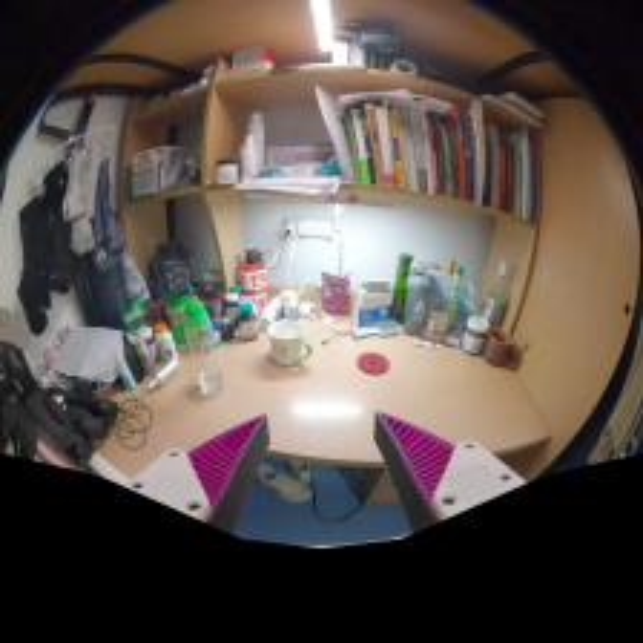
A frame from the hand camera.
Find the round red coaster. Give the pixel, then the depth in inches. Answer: [371, 363], 26.8 inches
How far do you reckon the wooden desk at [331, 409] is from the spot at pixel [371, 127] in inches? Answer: Roughly 27.1 inches
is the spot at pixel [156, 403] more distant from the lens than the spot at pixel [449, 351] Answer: No
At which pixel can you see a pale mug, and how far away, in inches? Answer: [288, 348], 24.6 inches
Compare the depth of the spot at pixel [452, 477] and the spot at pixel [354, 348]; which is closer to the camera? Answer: The spot at pixel [452, 477]
